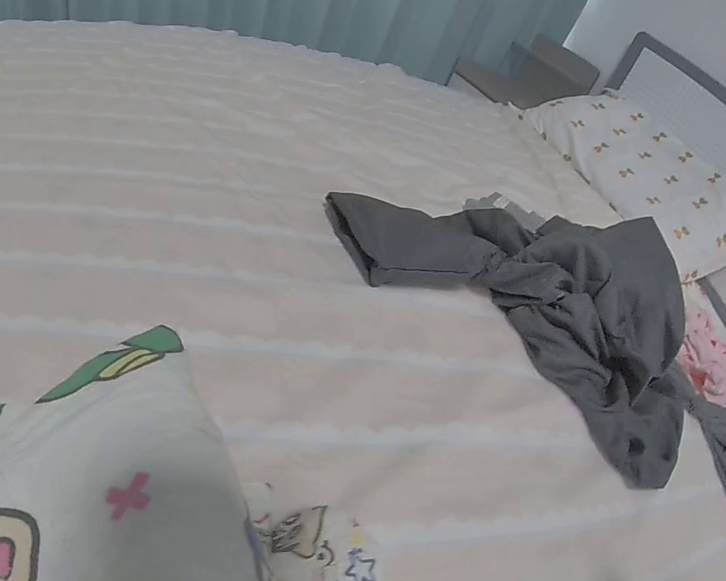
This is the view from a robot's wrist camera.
Question: Which is more close to camera, point x=531, y=572 or point x=553, y=495?
Answer: Point x=531, y=572 is closer.

Question: Verify: point x=81, y=20 has smaller depth from the camera than point x=491, y=100.
Answer: yes

Question: So is point x=314, y=408 further from the camera than 500mm, would you say?
Answer: no

Question: Are the camera and point x=186, y=278 separated by more than 700mm?
Answer: no

Question: the depth at point x=388, y=507?
Answer: Point x=388, y=507 sits about 281mm away.

